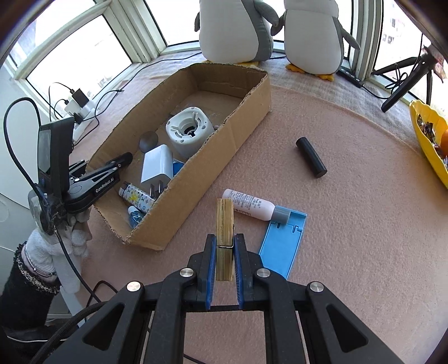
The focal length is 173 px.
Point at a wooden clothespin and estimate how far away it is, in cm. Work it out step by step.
Pixel: (224, 224)
Edge pixels: (224, 198), (224, 281)
Size in the image = 281 − 198 = 83 px
Real size ≈ 5.9 cm
Distance from the camera = focal length × real size ÷ size in the image = 173 × 5.9 ÷ 83 = 12.3 cm
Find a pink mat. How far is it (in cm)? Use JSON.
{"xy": [350, 238], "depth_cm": 14.7}
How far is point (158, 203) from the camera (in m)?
0.14
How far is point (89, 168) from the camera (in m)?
0.20
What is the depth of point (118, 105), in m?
0.38
